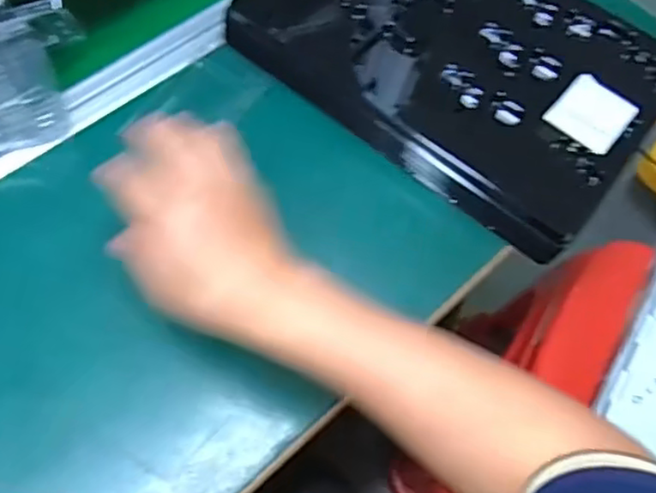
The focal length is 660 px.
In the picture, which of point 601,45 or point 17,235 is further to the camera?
point 601,45

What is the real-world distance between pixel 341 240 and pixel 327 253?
0.017 metres

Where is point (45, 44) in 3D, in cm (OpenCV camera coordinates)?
(-23.1, -16.5, 51.3)

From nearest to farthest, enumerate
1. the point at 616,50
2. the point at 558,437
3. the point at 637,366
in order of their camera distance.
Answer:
the point at 558,437 < the point at 616,50 < the point at 637,366

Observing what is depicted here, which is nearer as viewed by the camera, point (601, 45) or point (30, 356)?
point (30, 356)

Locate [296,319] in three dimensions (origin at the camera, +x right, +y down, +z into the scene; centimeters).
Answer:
(-1.8, 4.0, 37.0)

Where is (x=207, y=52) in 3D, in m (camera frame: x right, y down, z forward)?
(-0.106, -0.170, 0.563)

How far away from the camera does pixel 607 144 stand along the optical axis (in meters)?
0.517

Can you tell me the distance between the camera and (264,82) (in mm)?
564

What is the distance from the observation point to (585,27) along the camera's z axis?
0.577m

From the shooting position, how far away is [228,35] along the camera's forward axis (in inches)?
22.32

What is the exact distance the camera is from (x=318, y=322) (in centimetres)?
37.1

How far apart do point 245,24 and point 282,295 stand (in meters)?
0.297

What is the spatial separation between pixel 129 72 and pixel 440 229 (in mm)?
290

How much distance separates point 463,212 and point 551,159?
3.19 inches

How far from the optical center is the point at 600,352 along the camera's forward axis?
74.5cm

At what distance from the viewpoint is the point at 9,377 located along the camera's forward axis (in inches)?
17.02

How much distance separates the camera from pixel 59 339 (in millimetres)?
442

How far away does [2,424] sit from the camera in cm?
42.0

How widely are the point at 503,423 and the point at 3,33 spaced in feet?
1.460

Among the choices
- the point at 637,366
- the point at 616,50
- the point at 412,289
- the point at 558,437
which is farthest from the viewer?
the point at 637,366

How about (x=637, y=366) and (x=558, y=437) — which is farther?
(x=637, y=366)

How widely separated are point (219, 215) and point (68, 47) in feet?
0.889
